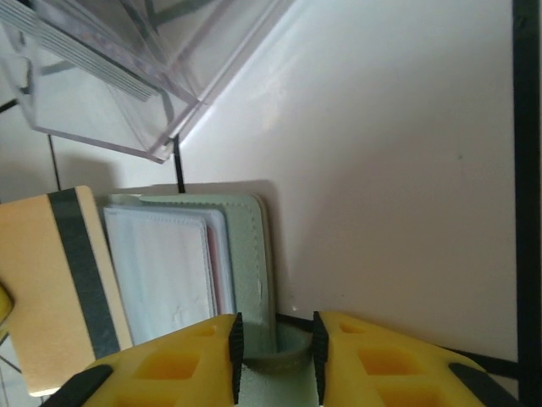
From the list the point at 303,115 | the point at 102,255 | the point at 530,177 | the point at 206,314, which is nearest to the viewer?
the point at 530,177

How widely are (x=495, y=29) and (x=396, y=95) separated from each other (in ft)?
0.07

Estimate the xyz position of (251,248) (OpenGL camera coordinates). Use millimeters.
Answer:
(-6, -13, -105)

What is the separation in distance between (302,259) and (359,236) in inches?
0.74

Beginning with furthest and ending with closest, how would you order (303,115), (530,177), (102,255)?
(102,255), (303,115), (530,177)

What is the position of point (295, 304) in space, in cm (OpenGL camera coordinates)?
(0.7, -2.9, -10.0)

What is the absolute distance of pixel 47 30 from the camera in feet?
0.20

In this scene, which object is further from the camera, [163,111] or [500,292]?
[163,111]

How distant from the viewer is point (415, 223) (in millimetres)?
77

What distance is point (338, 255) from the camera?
8.9cm

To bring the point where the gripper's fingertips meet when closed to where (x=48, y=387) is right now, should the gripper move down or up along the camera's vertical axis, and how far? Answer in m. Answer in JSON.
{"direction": "down", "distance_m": 0.045}

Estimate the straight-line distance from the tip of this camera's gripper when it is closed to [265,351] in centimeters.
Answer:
1.5

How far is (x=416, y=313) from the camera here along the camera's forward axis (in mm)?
80

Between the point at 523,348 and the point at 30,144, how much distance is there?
0.23 meters

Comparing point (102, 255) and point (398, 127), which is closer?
point (398, 127)

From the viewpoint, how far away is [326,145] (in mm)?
86

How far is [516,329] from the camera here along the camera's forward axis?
69 millimetres

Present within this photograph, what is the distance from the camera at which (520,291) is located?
0.220ft

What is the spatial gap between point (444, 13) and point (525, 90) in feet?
0.07

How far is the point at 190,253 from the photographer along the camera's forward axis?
0.12 m

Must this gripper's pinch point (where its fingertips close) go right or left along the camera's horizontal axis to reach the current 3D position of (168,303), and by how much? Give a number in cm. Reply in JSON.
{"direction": "left", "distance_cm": 4.1}

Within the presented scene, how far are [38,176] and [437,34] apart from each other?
8.23 inches

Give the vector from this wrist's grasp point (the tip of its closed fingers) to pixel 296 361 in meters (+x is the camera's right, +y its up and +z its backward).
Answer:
(0.005, -0.010, -0.003)

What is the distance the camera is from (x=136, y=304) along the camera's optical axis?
0.457 ft

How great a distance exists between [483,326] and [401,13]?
7.0cm

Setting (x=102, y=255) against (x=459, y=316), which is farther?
(x=102, y=255)

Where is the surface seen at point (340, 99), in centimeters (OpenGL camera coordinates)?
(1.7, 2.6, -8.2)
